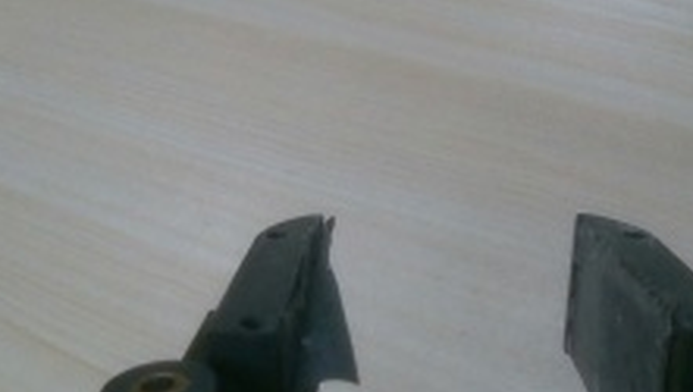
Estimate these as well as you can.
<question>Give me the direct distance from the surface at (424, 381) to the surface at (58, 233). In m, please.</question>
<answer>0.120 m or so.</answer>
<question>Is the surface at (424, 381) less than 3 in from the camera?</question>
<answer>No.</answer>
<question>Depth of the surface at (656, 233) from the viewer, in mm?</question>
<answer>It's about 176 mm away.</answer>
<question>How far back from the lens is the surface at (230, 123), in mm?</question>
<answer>Roughly 220 mm from the viewpoint.</answer>
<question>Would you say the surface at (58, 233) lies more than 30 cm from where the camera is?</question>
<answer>No.</answer>
